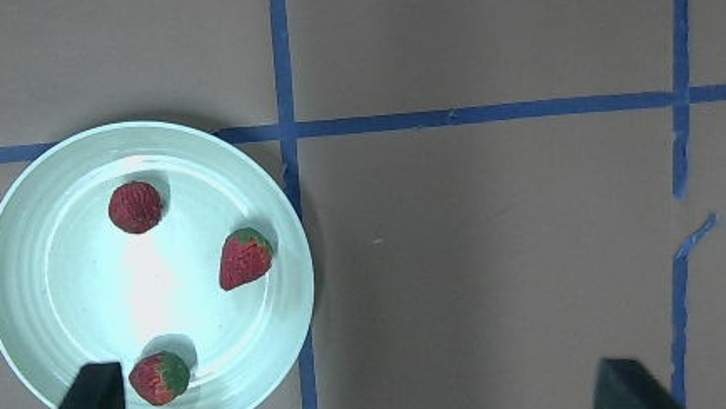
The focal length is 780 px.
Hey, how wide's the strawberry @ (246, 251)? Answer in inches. Best guess: 1.2 in.
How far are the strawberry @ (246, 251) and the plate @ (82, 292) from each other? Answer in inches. Roughly 4.4 in.
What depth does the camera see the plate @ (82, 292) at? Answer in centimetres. It's roughly 48.2 cm from the lens.
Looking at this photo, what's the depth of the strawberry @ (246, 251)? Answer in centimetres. It's roughly 45.3 cm from the lens.
